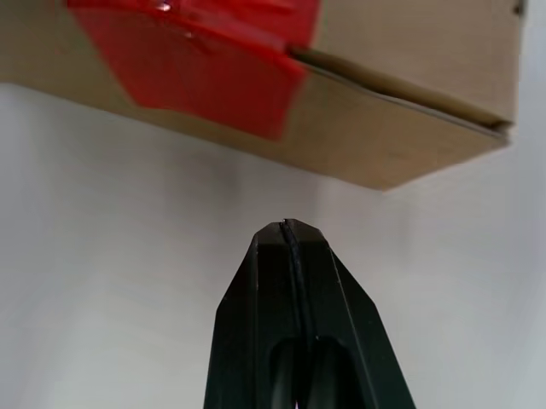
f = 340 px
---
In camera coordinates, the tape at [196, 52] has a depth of 7.6 cm.
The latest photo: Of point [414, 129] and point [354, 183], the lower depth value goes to point [414, 129].
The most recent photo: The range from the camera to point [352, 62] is 7.8 cm.
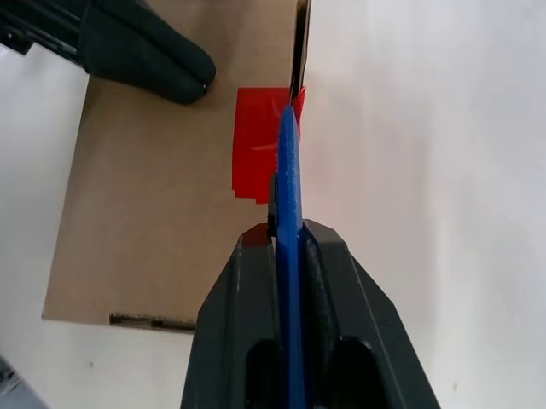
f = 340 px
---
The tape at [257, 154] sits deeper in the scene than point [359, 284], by 6.5 cm.
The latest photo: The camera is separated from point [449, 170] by 19.3 cm.
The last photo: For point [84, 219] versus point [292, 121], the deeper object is point [84, 219].
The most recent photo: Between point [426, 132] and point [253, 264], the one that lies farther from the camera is point [426, 132].
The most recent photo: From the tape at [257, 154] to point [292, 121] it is 2.5 cm.
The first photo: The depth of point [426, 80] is 8.0 cm.
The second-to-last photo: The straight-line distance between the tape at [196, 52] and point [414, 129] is 6.0 cm.
